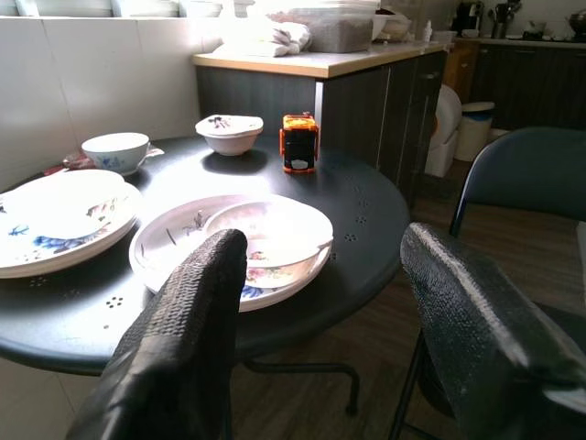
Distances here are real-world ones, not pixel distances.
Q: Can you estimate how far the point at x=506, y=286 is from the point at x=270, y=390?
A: About 110.0 centimeters apart.
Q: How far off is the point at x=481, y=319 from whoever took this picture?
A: 6.3 centimeters or so.
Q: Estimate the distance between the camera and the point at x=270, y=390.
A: It's 105.2 centimeters away.
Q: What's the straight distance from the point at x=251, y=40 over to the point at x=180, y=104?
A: About 24.2 centimeters, straight-line.
